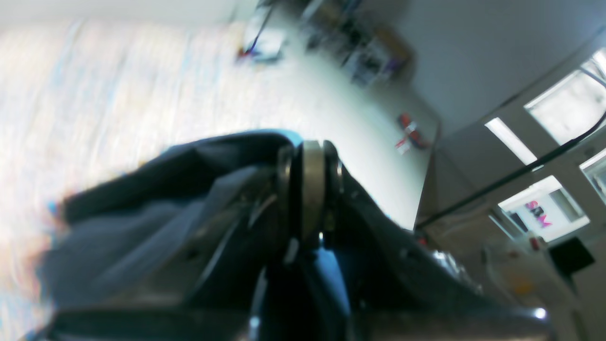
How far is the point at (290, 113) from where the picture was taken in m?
Around 0.74 m.

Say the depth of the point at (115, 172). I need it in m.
Somewhere near 0.37 m.

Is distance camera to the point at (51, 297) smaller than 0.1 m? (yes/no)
no

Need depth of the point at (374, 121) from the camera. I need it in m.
1.09 m or so.

